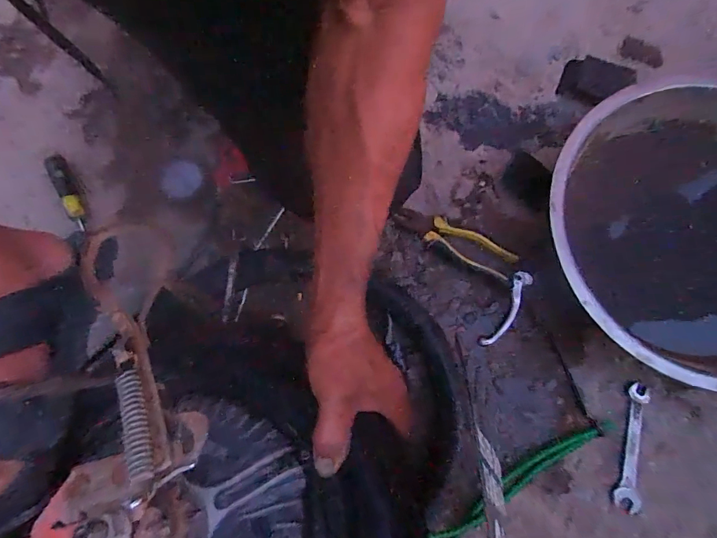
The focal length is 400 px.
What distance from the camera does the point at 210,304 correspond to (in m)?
0.53

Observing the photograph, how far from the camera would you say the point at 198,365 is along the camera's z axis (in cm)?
49.9

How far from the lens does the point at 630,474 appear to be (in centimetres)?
49.5

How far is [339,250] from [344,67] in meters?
0.13

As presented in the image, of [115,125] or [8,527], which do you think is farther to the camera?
[115,125]

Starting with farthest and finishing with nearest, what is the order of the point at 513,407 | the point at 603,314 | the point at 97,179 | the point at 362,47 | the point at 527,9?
the point at 527,9
the point at 97,179
the point at 513,407
the point at 603,314
the point at 362,47

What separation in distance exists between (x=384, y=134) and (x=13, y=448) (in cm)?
39.6

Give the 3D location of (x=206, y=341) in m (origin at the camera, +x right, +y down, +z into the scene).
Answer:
(-0.196, 0.093, 0.514)

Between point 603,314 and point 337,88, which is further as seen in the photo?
point 603,314

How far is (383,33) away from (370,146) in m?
0.07

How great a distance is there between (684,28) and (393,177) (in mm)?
691

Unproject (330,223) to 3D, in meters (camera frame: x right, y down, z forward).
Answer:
(-0.022, -0.036, 0.313)

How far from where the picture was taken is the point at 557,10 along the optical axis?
66.3 cm

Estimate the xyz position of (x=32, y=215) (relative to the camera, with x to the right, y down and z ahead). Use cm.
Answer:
(-48.5, -8.0, 59.3)

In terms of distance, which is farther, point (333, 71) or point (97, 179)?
point (97, 179)

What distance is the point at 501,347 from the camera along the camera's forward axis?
1.763 ft

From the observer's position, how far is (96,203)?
58.6cm

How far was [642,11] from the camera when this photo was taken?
0.70 metres

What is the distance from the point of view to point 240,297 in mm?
543

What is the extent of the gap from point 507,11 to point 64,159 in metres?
0.74

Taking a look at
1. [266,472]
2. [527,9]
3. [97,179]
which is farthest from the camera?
[527,9]

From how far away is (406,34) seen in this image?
26.3 centimetres

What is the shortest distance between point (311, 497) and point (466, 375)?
29.7cm
